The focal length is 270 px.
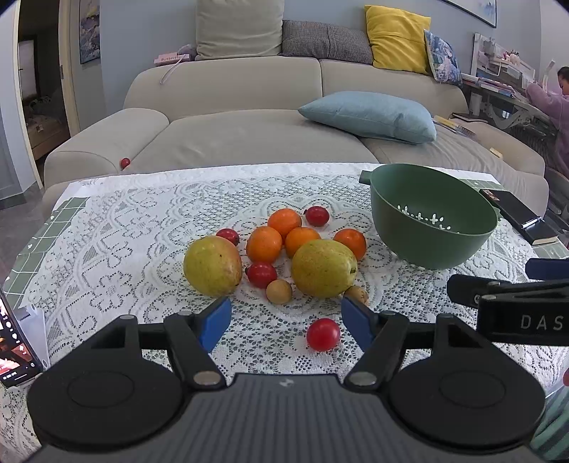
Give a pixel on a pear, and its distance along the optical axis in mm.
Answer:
(324, 268), 251 mm

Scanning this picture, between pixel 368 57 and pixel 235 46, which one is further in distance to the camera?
pixel 368 57

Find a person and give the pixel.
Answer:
(549, 107)

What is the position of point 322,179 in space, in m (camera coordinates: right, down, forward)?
(0.073, -0.117, 0.523)

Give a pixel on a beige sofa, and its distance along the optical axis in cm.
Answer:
(249, 118), 87.7 cm

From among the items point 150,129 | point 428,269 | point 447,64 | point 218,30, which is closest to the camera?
point 428,269

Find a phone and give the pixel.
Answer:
[16, 351]

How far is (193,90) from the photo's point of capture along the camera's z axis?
1064 millimetres

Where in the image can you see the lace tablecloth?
[125,228]

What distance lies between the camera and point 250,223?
15.62 inches

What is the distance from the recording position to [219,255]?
0.846 ft

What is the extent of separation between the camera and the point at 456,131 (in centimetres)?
98.9

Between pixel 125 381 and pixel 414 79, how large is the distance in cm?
163.1

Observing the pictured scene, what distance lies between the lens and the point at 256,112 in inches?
39.21

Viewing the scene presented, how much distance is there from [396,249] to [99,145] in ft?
2.763

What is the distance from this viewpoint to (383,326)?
9.8cm

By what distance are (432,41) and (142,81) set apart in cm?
161.2

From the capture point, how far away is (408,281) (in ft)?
0.999

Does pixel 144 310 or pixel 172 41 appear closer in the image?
pixel 144 310

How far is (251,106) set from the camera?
112.9cm

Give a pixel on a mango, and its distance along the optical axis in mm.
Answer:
[212,265], 252 mm

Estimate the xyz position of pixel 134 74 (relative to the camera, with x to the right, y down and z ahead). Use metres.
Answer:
(-0.858, -0.919, 1.104)

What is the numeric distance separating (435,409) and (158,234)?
401 mm
